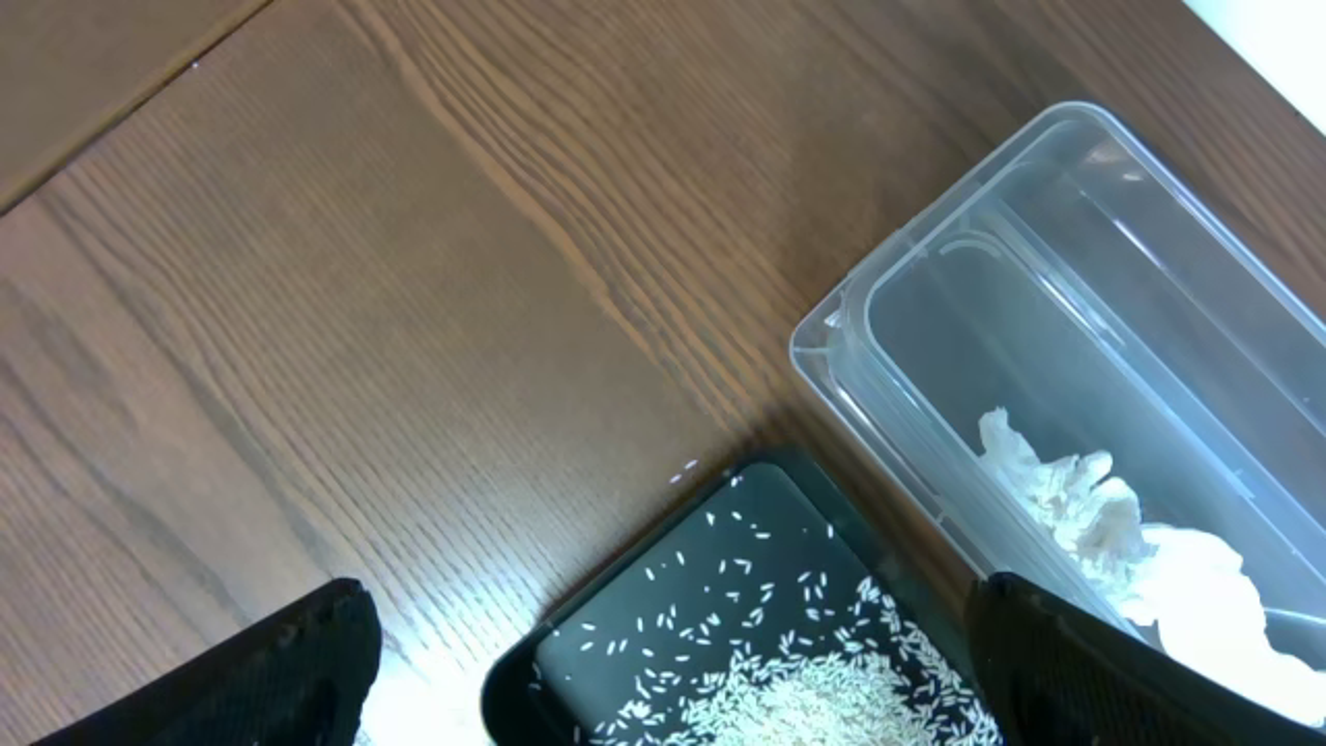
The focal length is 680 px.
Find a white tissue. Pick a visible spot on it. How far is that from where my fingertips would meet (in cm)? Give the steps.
Where the fingertips would meet: at (660, 613), depth ≈ 9.5 cm
White tissue: at (1163, 568), depth ≈ 29.7 cm
Ahead = object depth - fingertip depth = 29.7 - 9.5 = 20.2 cm
Right of the fingertips ≈ 22.2 cm
Down from the fingertips ≈ 5.3 cm
Distance = √(ahead² + right² + down²) = √(20.2² + 22.2² + 5.3²) = 30.5 cm
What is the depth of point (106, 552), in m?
0.34
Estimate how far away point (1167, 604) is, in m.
0.30
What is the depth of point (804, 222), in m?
0.36
